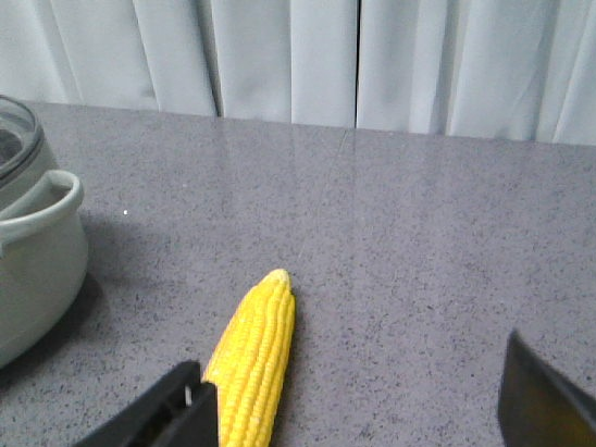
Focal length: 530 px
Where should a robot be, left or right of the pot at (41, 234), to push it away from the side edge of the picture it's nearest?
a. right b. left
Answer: b. left
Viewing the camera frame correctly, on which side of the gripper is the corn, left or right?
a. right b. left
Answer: b. left
